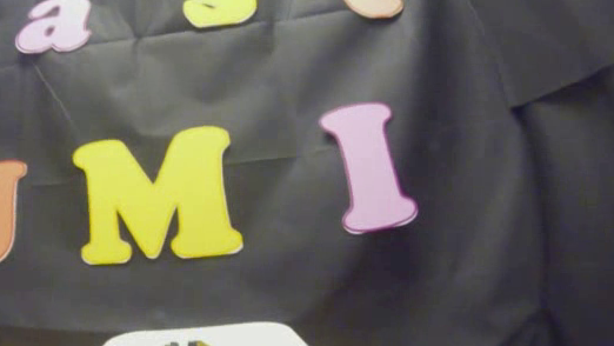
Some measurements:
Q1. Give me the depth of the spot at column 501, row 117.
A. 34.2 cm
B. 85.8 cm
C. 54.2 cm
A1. B

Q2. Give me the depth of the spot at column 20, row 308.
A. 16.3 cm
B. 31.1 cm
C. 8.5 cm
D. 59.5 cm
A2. D

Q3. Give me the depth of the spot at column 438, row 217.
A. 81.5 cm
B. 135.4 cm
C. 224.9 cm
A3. A

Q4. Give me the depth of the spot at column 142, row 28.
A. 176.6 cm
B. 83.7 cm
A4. B

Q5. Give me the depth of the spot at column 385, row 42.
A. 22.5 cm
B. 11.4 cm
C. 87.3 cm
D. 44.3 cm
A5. C

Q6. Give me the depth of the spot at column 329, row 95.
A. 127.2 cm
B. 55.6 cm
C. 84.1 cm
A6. C

